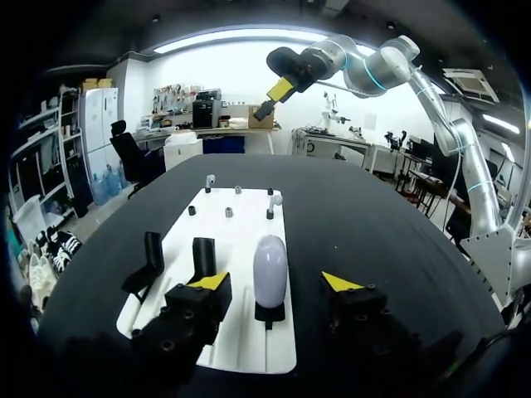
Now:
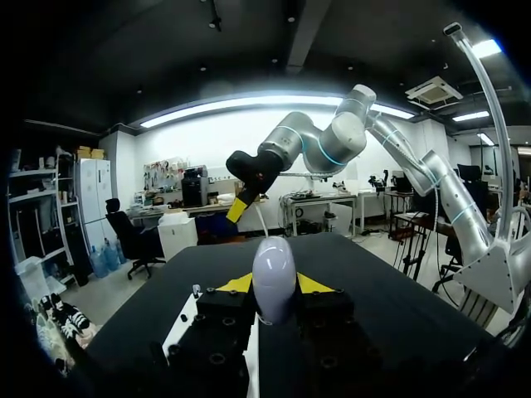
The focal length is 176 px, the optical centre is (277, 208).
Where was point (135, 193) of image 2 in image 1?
[142, 117]
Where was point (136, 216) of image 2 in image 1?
[141, 139]
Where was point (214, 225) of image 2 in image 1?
[221, 148]
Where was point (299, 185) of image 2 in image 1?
[315, 120]
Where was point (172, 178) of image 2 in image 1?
[183, 101]
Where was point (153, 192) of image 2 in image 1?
[161, 115]
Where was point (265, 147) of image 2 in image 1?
[310, 51]
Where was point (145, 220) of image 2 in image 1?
[150, 144]
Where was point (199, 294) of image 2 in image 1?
[211, 190]
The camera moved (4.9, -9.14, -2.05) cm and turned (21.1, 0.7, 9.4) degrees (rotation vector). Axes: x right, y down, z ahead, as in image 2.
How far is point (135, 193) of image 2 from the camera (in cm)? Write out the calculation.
Match in image 1: (142, 117)
Lens distortion: too large to triangulate
Estimated depth ~ 281.1 cm
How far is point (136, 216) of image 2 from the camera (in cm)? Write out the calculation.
Match in image 1: (141, 139)
Lens distortion: too large to triangulate
Estimated depth ~ 236.1 cm
